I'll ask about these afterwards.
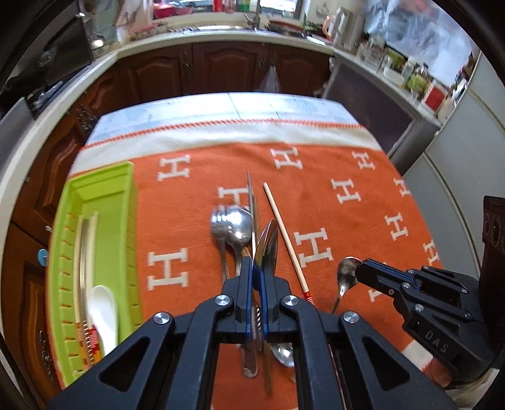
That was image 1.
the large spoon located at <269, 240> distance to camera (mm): 126
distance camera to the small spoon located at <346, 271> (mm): 159
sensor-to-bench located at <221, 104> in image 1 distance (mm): 375
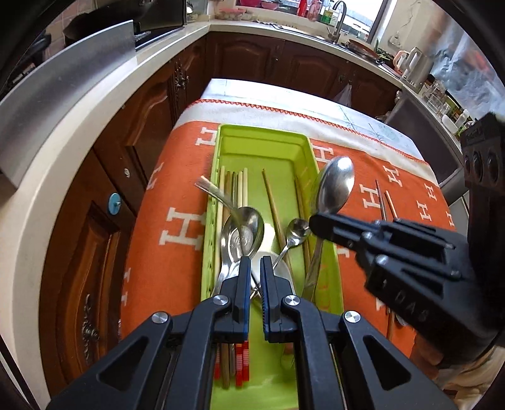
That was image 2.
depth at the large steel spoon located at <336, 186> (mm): 135
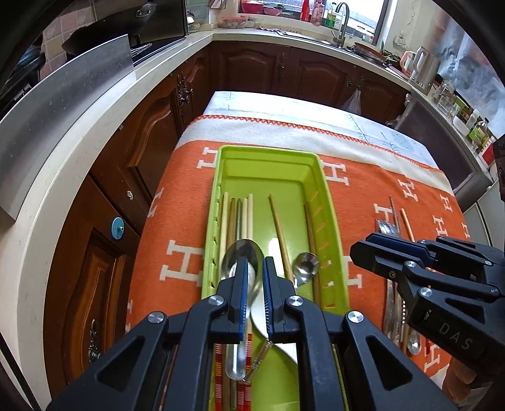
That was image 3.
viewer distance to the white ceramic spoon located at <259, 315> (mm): 156
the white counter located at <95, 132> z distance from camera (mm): 159
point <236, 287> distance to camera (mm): 90
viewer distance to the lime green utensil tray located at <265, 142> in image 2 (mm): 246
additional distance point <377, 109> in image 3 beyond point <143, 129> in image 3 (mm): 504
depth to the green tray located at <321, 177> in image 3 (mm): 203
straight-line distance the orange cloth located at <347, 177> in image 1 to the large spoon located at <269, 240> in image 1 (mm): 245
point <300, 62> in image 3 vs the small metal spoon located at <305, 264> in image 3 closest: small metal spoon located at <305, 264> in image 3
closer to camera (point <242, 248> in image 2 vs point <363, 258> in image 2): point <363, 258> in image 2
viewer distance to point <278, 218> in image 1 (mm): 239
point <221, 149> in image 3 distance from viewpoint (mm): 208
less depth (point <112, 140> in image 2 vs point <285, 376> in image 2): point <285, 376> in image 2
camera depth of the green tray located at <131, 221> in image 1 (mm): 194
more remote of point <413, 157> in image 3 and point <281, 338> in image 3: point <413, 157> in image 3
